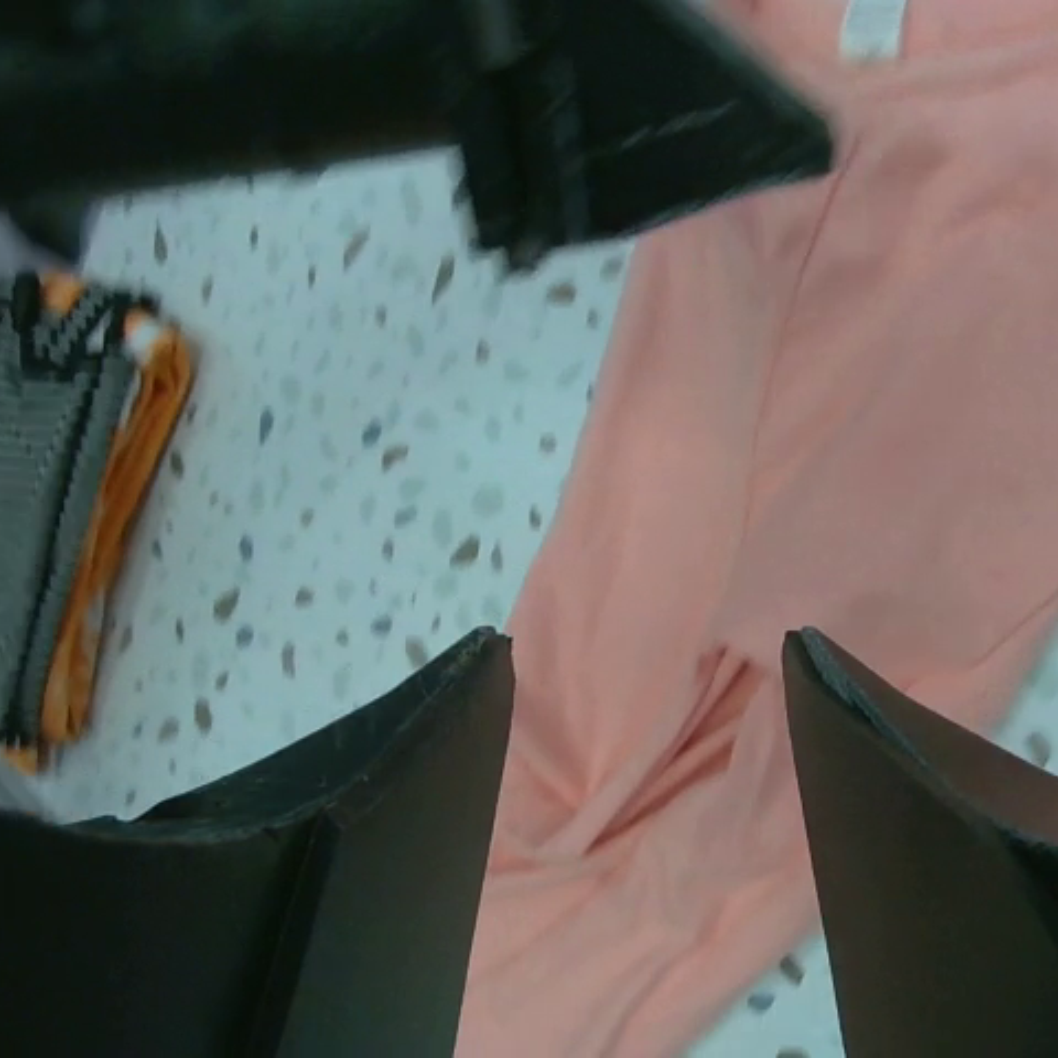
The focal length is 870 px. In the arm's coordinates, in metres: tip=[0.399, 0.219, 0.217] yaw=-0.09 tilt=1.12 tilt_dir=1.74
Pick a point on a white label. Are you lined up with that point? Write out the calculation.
White label: pixel (862, 34)
Where the gripper would land if it went straight down: (901, 676)
Gap right in the image ≈ 0.001 m
Gap up in the image ≈ 0.261 m
Image right, in the arm's axes = (cos(yaw), sin(yaw)) = (cos(-0.09), sin(-0.09)) = (0.996, -0.090)
Image up, in the arm's axes = (-sin(yaw), cos(yaw)) = (0.090, 0.996)
Move = gap right · image right + gap up · image up = 0.001 · (0.996, -0.090) + 0.261 · (0.090, 0.996) = (0.024, 0.260) m
New position = tip + move = (0.399, 0.219) + (0.024, 0.260) = (0.423, 0.479) m
Distance to move = √(0.024² + 0.260²) = 0.261 m
Lined up (within 0.02 m)? 0.261 ≥ 0.02, so no
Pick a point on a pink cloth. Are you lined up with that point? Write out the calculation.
Pink cloth: pixel (907, 380)
Where the gripper would land if it went straight down: (901, 676)
Gap right in the image ≈ 0.009 m
Gap up in the image ≈ 0.112 m
Image right, in the arm's axes = (cos(yaw), sin(yaw)) = (cos(-0.09), sin(-0.09)) = (0.996, -0.090)
Image up, in the arm's axes = (-sin(yaw), cos(yaw)) = (0.090, 0.996)
Move = gap right · image right + gap up · image up = 0.009 · (0.996, -0.090) + 0.112 · (0.090, 0.996) = (0.019, 0.111) m
New position = tip + move = (0.399, 0.219) + (0.019, 0.111) = (0.418, 0.330) m
Distance to move = √(0.019² + 0.111²) = 0.113 m
Lined up (within 0.02 m)? 0.113 ≥ 0.02, so no
